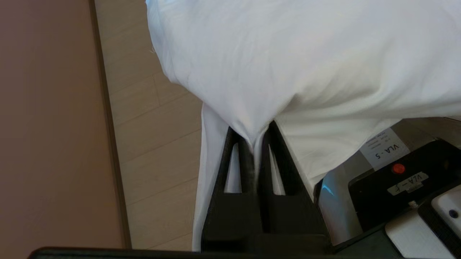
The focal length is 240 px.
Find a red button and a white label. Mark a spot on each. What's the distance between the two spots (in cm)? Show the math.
Red button: pixel (398, 168), depth ≈ 61.6 cm
White label: pixel (383, 149), depth ≈ 64.5 cm
Difference across the image ≈ 5.4 cm
Depth difference = 64.5 − 61.6 = 2.9 cm
Straight-line distance = √(difference across the image² + depth difference²) = √(5.4² + 2.9²) = 6.1 cm
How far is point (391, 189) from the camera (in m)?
0.61
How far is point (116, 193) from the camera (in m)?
1.01
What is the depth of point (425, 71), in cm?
14.6
